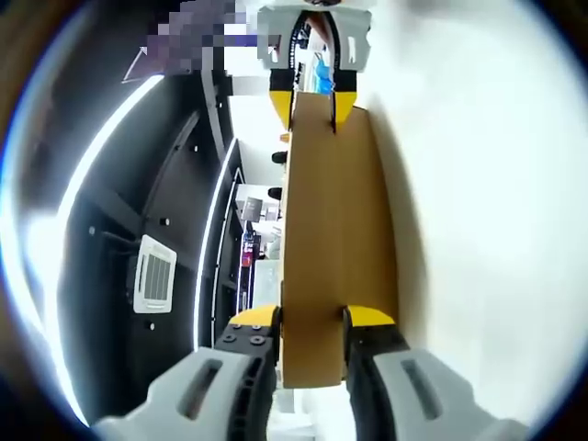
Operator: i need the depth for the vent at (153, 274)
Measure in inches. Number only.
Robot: 72.4
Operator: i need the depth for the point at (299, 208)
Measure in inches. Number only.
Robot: 5.8
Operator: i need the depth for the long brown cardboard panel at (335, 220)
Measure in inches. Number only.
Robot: 5.8
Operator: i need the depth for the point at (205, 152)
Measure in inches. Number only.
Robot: 136.6
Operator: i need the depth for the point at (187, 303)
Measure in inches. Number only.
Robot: 114.3
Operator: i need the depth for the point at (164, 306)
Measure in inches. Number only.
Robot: 79.5
